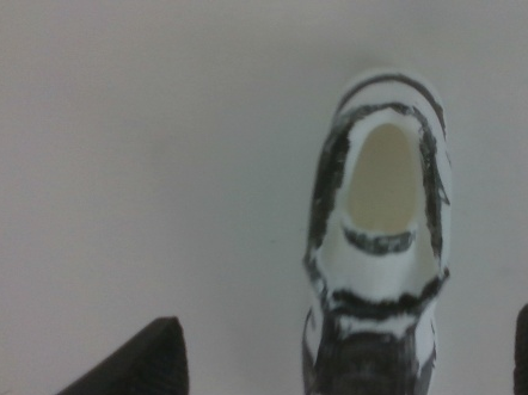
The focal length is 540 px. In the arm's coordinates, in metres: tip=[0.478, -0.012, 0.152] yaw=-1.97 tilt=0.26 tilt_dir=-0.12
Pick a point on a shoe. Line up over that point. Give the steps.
Shoe: at (375, 257)
Where the gripper would land: (362, 286)
Offset right in the image ≈ 0.005 m
Offset up in the image ≈ 0.010 m
Image right, in the arm's axes = (cos(yaw), sin(yaw)) = (cos(-1.97), sin(-1.97)) = (-0.389, -0.921)
Image up, in the arm's axes = (-sin(yaw), cos(yaw)) = (0.921, -0.389)
Move = offset right × image right + offset up × image up = 0.005 × (-0.389, -0.921) + 0.010 × (0.921, -0.389) = (0.007, -0.008) m
Goal = tip + move = (0.478, -0.012) + (0.007, -0.008) = (0.485, -0.020) m
Distance to move = √(0.007² + (-0.008)²) = 0.011 m
Lined up before the move (within 0.02 m)? 0.011 < 0.02, so yes
